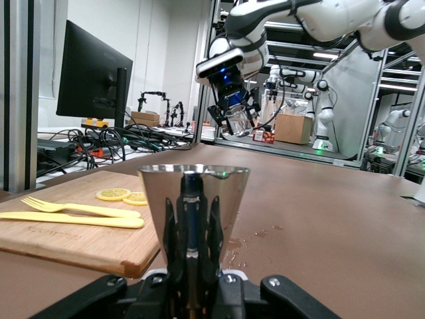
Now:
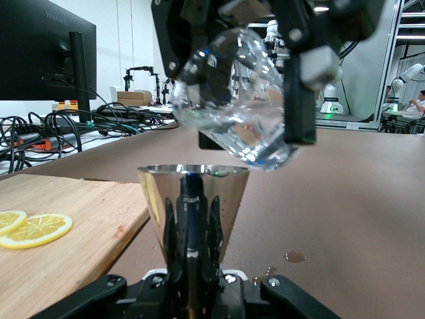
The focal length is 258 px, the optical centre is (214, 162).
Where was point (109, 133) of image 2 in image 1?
[138, 149]
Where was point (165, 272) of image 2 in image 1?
on the gripper
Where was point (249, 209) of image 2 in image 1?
[251, 205]
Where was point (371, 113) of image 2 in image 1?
[355, 153]
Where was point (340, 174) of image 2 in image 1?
[315, 193]
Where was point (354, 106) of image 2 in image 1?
[343, 146]
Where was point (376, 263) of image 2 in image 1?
[321, 234]
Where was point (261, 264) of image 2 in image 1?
[259, 227]
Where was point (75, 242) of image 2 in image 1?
hidden
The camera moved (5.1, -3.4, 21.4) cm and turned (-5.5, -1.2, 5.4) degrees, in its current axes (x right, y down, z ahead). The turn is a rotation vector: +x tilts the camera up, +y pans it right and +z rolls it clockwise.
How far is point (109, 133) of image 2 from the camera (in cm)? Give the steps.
Same point in image 1: (138, 149)
Lens distortion: small
Without the rotation = (138, 149) rotated by (5.5, 1.2, -5.4) degrees = (141, 131)
Disparity in x = 141 - 109 = 32 px
Pixels from centre = 141 - 214 = -73 px
Depth = (focal length * move right - pixels from centre * move ahead) / disparity = (258 * 5.1 - (-73) * 21.4) / 32 = (1315.8 - (-1562.2)) / 32 = 2878 / 32 = 89.9 cm
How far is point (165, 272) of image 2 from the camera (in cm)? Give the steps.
Same point in image 1: it moves with the camera, so can't triangulate
Estimated depth: about 12.5 cm
